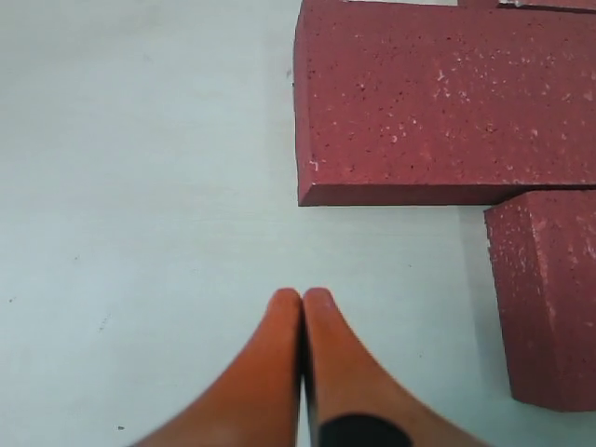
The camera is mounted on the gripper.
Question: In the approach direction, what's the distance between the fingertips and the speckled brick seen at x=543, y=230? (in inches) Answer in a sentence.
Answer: The gripper's remaining advance to be level with the speckled brick seen at x=543, y=230 is 5.5 inches.

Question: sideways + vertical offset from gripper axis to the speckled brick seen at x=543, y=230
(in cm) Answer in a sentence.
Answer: In the gripper's own frame, pointing the fingers straight at the speckled brick seen at x=543, y=230 calls for a shift of 13.8 centimetres right and 3.5 centimetres down.

